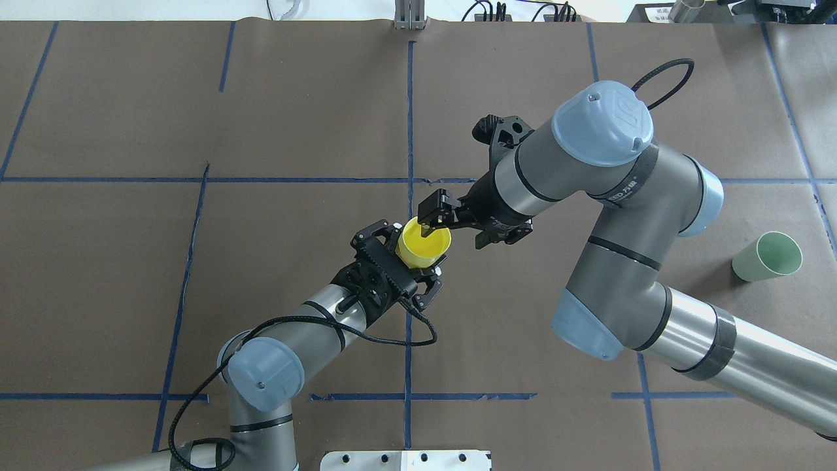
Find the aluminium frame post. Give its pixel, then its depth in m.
(409, 14), 0.992 m
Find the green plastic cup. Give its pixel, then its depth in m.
(773, 254), 0.811 m
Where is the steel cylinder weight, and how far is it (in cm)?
(682, 11), 107.6 cm
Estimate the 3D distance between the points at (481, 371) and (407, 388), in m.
0.128
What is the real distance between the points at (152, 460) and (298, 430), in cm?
24.8
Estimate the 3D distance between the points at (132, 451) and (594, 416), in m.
0.739
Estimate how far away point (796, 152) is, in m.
0.930
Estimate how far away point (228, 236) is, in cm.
85.3
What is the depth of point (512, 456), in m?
0.725
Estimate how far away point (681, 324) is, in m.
0.443
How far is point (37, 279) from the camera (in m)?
0.820
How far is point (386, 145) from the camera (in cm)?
92.7
